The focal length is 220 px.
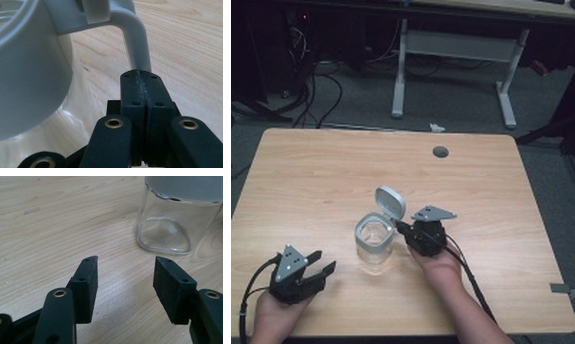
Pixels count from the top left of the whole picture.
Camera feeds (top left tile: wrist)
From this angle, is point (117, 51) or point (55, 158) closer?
point (55, 158)

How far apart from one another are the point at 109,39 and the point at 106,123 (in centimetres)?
14.5

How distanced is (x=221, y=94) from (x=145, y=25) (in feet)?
0.316

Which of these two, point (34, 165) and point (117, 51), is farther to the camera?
point (117, 51)

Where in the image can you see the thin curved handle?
(136, 36)

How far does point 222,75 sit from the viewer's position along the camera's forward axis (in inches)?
6.38

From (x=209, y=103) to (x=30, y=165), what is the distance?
129 millimetres

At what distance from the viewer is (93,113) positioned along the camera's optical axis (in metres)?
0.159

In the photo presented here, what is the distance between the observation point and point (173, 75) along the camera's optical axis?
0.554ft

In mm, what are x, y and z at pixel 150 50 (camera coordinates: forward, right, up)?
(189, 35, 30)

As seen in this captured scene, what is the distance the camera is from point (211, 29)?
0.193 meters

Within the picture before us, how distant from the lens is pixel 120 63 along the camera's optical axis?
18.5 cm

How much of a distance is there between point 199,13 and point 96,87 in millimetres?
126

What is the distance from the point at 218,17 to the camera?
20.1cm

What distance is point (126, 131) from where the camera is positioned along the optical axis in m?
0.067

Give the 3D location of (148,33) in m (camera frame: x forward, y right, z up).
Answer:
(0.201, 0.035, 0.047)

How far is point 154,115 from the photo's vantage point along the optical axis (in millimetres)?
75
